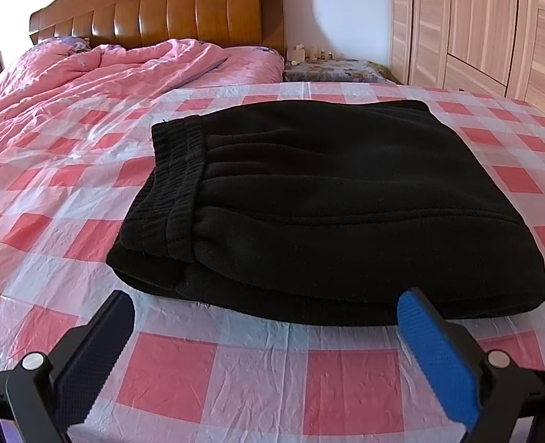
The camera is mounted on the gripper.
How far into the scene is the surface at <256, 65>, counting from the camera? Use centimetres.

119.9 centimetres

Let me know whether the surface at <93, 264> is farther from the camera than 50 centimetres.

no

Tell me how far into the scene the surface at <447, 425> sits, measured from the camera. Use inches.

5.4 inches

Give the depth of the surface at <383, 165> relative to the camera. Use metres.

0.233 metres

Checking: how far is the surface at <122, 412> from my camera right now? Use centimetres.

15.5 centimetres

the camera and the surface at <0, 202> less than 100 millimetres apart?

no

